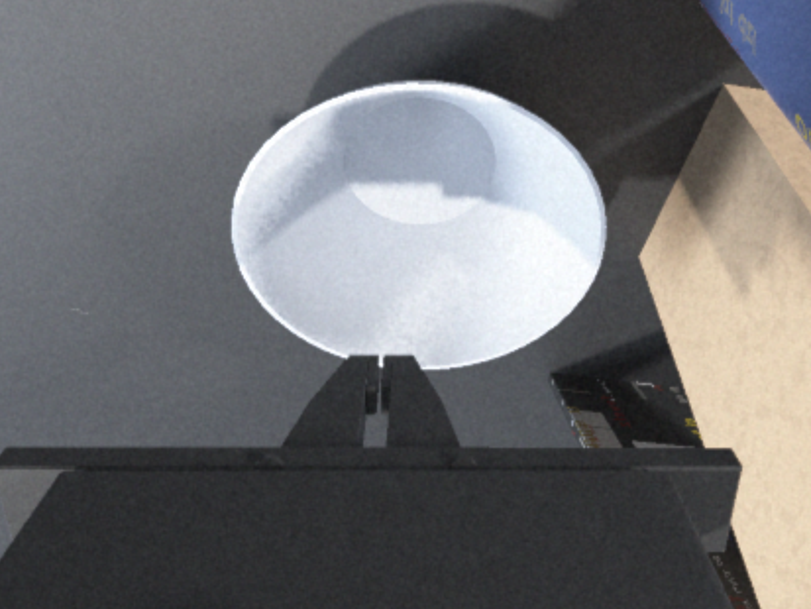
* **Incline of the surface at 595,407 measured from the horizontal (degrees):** 66°
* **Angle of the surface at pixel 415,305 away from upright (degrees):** 32°
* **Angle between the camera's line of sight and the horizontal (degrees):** 44°
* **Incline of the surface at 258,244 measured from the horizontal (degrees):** 64°
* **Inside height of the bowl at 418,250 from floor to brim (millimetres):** 42 mm
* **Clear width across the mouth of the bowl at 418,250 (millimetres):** 100 mm
